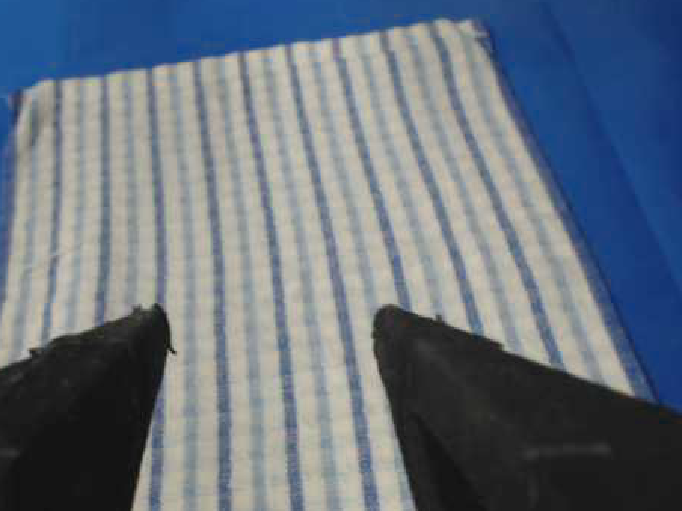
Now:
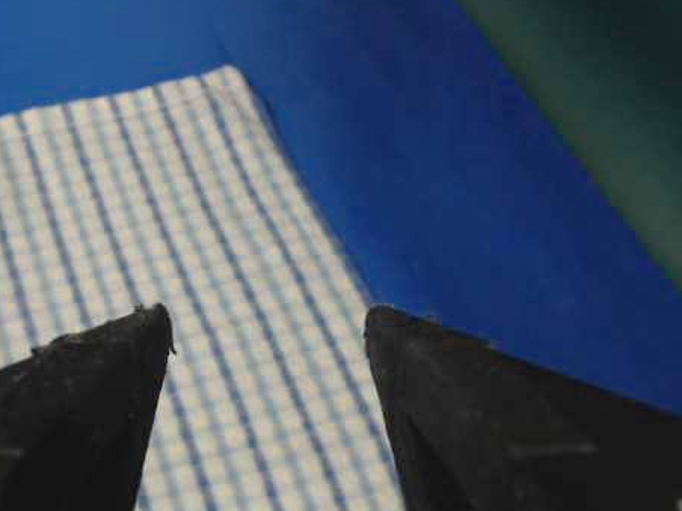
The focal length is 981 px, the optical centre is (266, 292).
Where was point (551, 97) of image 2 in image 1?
out of view
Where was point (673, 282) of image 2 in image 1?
out of view
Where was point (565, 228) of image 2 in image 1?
out of view
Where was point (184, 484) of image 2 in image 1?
hidden
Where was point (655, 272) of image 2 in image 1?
out of view
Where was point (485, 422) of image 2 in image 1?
on the gripper
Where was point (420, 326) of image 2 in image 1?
on the gripper
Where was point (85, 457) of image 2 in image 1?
on the gripper
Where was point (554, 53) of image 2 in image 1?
out of view
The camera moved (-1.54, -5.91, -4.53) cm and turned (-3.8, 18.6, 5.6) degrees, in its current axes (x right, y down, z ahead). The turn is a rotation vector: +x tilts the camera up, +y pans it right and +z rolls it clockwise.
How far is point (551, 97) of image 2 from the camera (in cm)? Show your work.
Match in image 1: out of view, so can't triangulate
Estimated depth ≈ 60.0 cm
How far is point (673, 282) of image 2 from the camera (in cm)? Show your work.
Match in image 1: out of view, so can't triangulate
Estimated depth ≈ 52.2 cm
